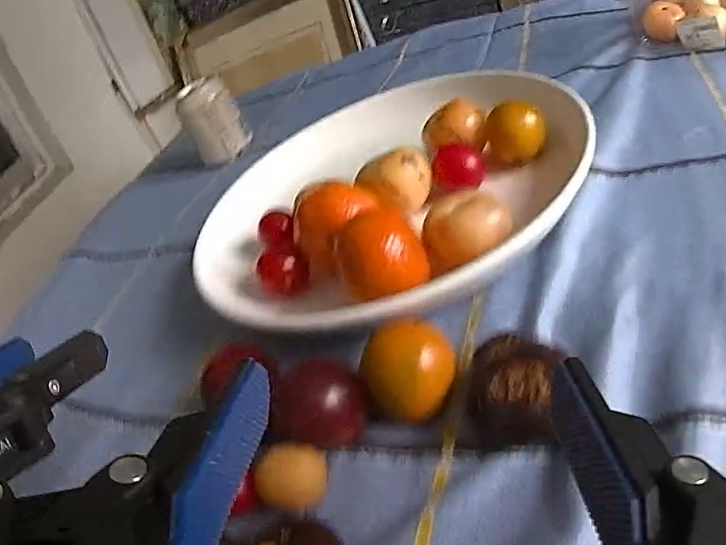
1. With a horizontal ruler's zero at the left edge of the photo, which has the larger reading, the brown rough-skinned fruit seen at (513,391) or the dark plum?
the brown rough-skinned fruit
2. Suppose a detector swapped the horizontal pixel positions of the brown rough-skinned fruit seen at (513,391) and the small yellow fruit seen at (290,476), with x growing rightward. Would the x-value it gives the brown rough-skinned fruit seen at (513,391) be too large or too small?
too small
3. In a mirror-image copy of this photo, is the small yellow fruit seen at (290,476) to the left or right of the orange persimmon-like fruit seen at (408,370)?
right
